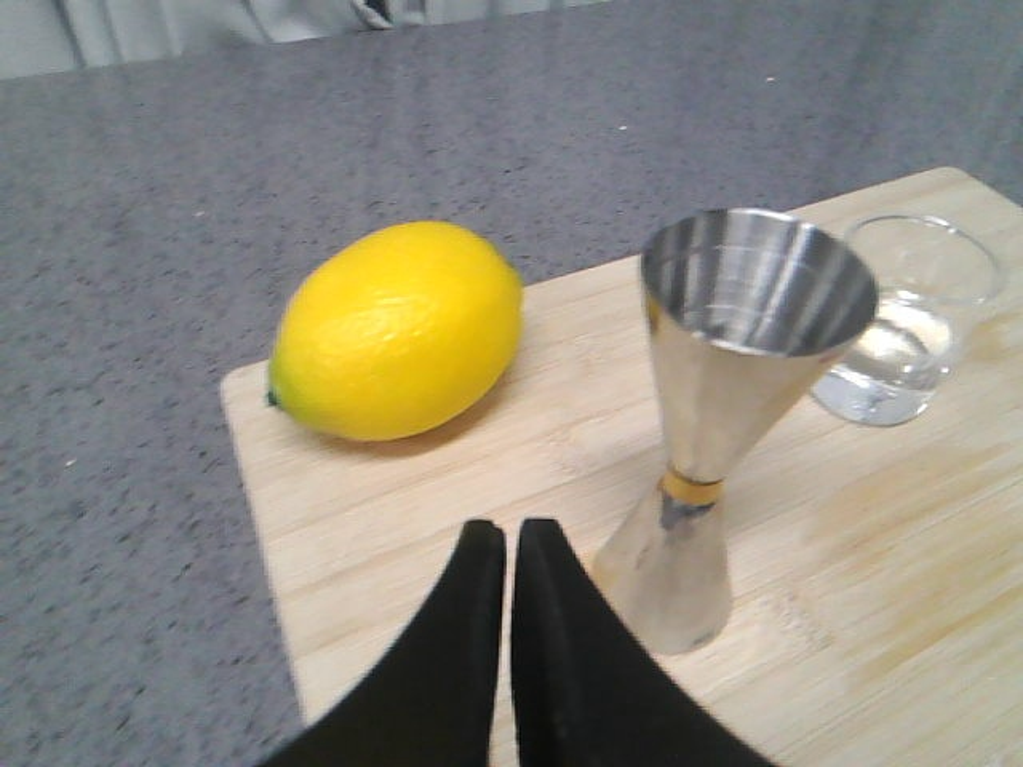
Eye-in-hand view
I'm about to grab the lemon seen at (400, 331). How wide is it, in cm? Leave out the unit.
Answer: 8.4
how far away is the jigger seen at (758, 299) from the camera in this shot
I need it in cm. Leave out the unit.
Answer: 17.5
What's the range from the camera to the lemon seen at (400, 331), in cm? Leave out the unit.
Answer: 23.4
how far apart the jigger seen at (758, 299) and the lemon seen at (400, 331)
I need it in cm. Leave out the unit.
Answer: 10.6
